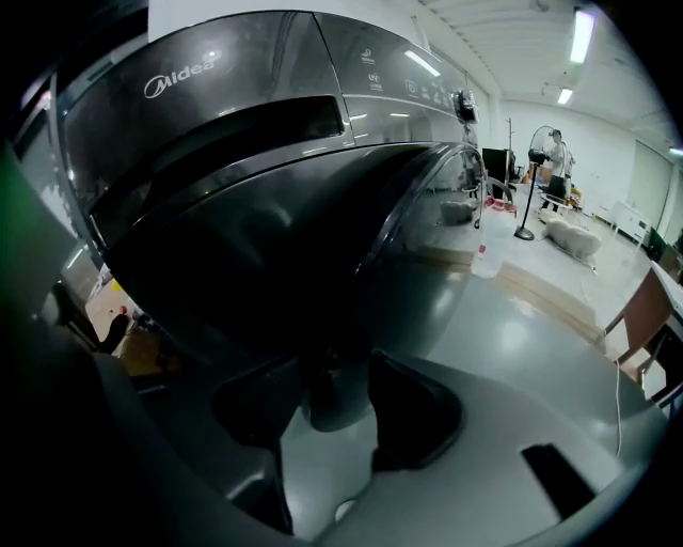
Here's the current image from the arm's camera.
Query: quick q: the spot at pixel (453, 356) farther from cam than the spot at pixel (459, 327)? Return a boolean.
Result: false
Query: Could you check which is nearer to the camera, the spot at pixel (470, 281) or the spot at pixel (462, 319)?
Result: the spot at pixel (462, 319)
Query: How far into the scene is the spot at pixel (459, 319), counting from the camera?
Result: 69.0 cm
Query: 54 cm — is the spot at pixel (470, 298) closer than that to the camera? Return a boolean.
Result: false
